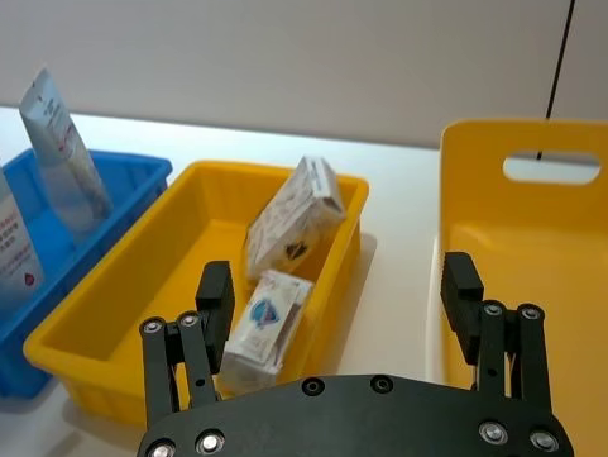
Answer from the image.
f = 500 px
[INFO] the slim translucent bluish bottle at <63, 150> vs pixel <362, 443> farther: The slim translucent bluish bottle at <63, 150>
[INFO] range to pixel <202, 324>: 15.8 cm
[INFO] pixel <506, 19> distance to camera: 50.0 cm
